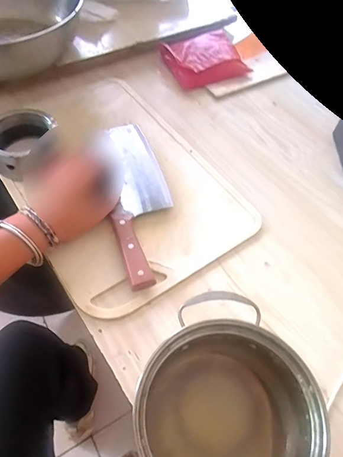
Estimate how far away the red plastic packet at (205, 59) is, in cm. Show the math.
Endpoints: (160, 47), (251, 70)
Real span ≈ 18.6 cm
Span in pixels = sqrt((251 - 160)^2 + (70 - 47)^2) = 94 px
Focal length ≈ 350 px
Depth = focal length * real span / span in pixels = 350 * 18.6 / 94 = 69.3 cm
